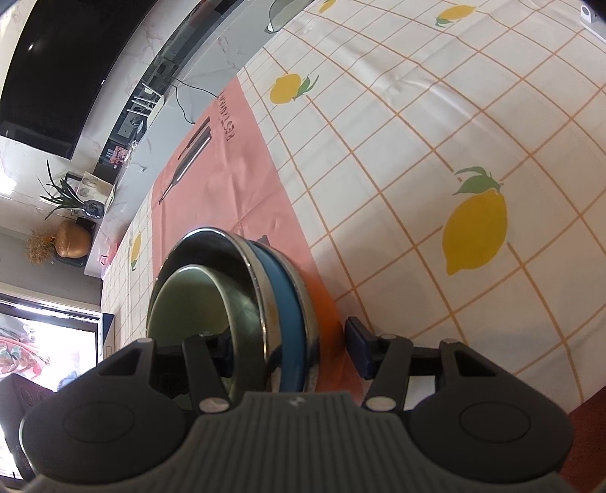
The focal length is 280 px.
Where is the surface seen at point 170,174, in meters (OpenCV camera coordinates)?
(-0.238, -0.150, 0.474)

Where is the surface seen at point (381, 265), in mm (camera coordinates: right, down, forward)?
(52, 6, 174)

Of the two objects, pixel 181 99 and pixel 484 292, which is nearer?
pixel 484 292

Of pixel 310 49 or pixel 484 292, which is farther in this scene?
pixel 310 49

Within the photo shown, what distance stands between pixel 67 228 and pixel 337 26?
2333mm

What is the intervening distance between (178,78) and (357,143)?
1.411m

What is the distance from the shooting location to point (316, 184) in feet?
0.742

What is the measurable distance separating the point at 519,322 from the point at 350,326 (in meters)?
0.091

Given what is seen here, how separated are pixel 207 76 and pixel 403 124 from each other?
4.398 feet

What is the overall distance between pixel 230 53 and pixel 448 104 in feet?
4.346

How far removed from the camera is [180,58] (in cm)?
119.9

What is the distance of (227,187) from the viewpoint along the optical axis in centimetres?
31.8

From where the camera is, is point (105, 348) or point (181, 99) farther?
point (181, 99)

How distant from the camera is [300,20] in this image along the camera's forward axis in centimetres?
32.9

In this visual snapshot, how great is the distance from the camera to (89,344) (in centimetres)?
209.8

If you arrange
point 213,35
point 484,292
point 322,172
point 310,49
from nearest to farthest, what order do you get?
point 484,292 < point 322,172 < point 310,49 < point 213,35

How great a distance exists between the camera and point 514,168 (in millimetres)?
125

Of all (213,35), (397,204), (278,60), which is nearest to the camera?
(397,204)

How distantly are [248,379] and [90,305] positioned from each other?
272.9 centimetres

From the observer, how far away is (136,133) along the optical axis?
4.602 feet

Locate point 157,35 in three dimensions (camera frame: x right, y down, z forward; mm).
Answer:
(-747, -1165, 1021)

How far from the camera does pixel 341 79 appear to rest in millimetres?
237

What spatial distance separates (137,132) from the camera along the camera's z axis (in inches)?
54.59
